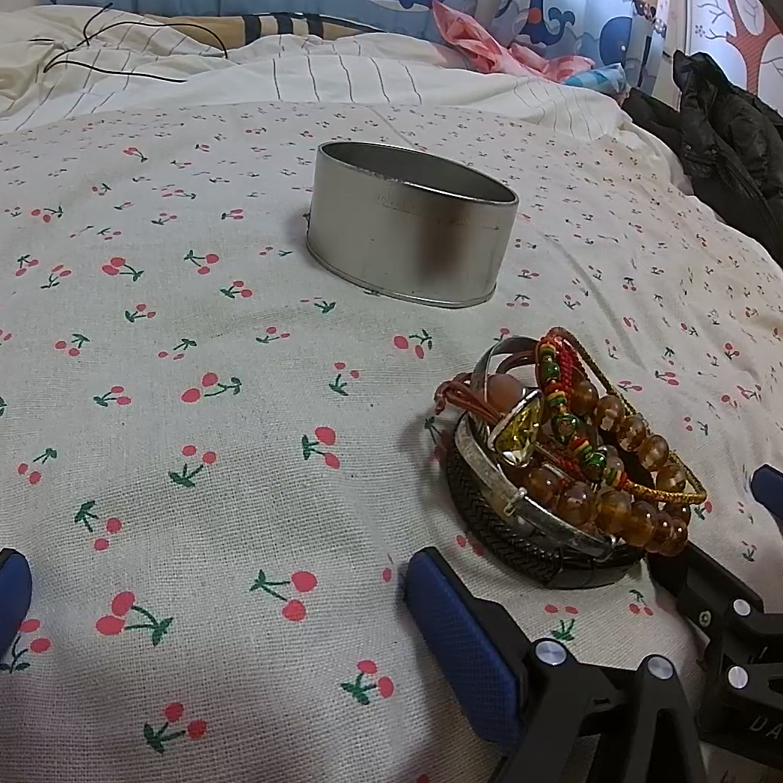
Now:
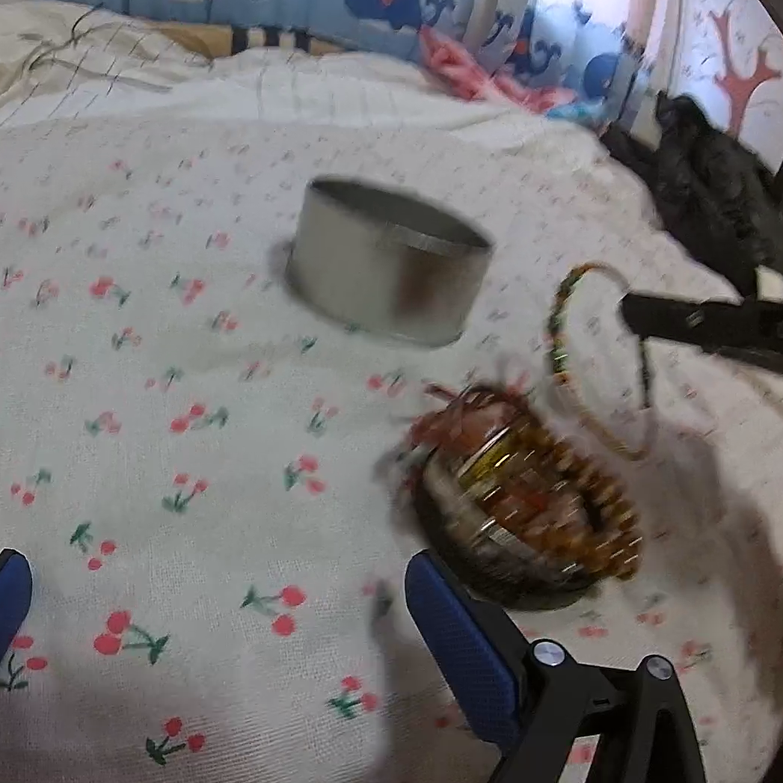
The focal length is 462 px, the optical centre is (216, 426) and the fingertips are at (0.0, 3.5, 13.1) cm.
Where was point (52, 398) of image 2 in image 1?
[62, 376]
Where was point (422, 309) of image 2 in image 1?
[447, 269]
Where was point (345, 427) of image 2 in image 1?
[368, 392]
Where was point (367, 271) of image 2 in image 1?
[385, 234]
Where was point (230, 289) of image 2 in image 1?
[245, 260]
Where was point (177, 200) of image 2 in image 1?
[192, 181]
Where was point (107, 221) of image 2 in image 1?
[121, 206]
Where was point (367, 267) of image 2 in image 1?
[385, 229]
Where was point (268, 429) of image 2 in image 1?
[284, 396]
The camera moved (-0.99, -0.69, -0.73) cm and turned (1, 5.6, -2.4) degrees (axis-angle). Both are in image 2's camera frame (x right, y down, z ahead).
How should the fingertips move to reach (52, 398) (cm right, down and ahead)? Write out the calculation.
Same point in image 1: (62, 376)
Lens distortion: small
With the camera's turn undone = (62, 376) rotated by (-1, -5.6, 2.4) degrees = (13, 375)
Disparity in x = 13 - 52 = -39 px
Pixels from centre = 13 - 216 = -203 px
Depth = (focal length × move right - pixels from centre × move ahead) / disparity = (462 × (-0.99) - (-203) × (-0.73)) / (-39) = (-457.38 - 148.19) / (-39) = -605.57 / (-39) = 15.5 cm
Right of the camera ≈ -5.7 cm
Down from the camera ≈ -1.0 cm
From the fingertips = (right, down, depth) - fingertips = (-5.7, -1.0, 15.5) - (0.0, 3.5, 13.1) = (-5.7, -4.5, 2.4) cm
Would closing now pinch that exact spot? no
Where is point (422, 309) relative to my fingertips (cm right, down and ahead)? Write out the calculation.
Same point in image 1: (447, 269)
Lens distortion: too large to triangulate
Depth ≈ 18.6 cm
Right of the camera ≈ 9.2 cm
Down from the camera ≈ -5.2 cm
From the fingertips = (right, down, depth) - fingertips = (9.2, -5.2, 18.6) - (0.0, 3.5, 13.1) = (9.2, -8.7, 5.5) cm
Would closing now pinch that exact spot? no
